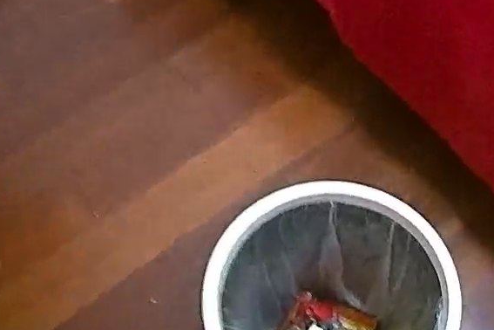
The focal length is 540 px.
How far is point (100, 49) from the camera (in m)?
1.085
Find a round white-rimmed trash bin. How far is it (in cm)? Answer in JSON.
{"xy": [347, 243], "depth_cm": 61.1}
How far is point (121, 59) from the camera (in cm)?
106.2
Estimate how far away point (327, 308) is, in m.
0.701
